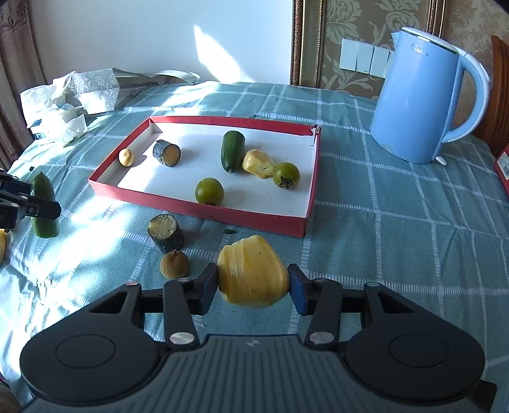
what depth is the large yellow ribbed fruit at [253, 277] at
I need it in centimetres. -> Approx. 13 cm
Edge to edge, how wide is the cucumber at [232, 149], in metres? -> Approx. 0.03 m
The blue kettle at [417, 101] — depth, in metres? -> Approx. 0.29 m
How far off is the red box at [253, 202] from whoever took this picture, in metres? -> Approx. 0.30 m
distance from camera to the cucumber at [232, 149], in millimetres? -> Approx. 323 mm
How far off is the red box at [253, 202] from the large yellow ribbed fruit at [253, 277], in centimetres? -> Approx. 17 cm
